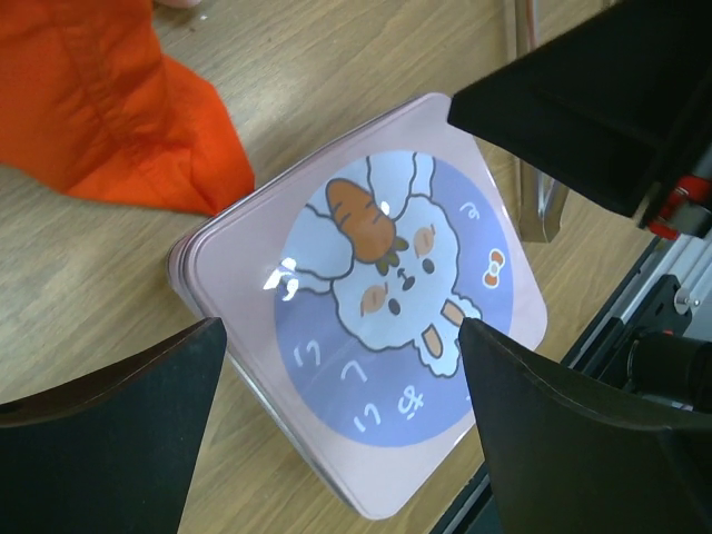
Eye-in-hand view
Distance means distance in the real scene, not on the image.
Question: distance from pixel x=282, y=162 to pixel x=43, y=396?
Answer: ~20.8 cm.

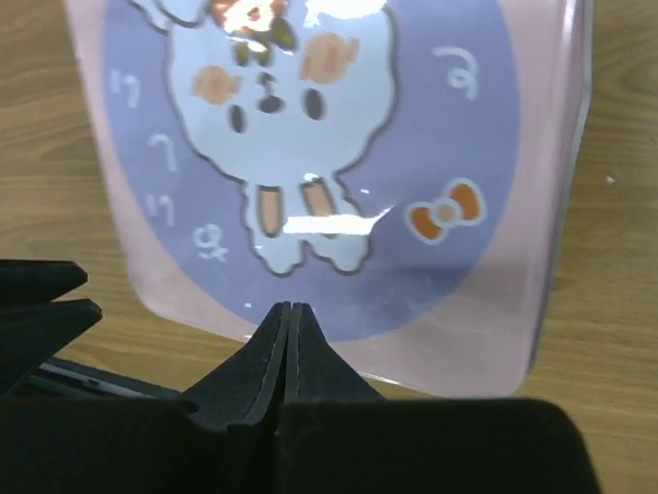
Question: distance from pixel x=209, y=352 to pixel x=633, y=251?
Answer: ~24.9 cm.

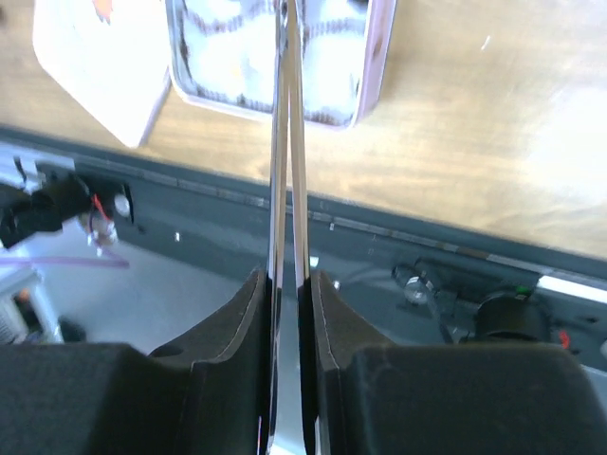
Question: distance from pixel x=400, y=255 to pixel x=271, y=334?
Answer: ~29.4 cm.

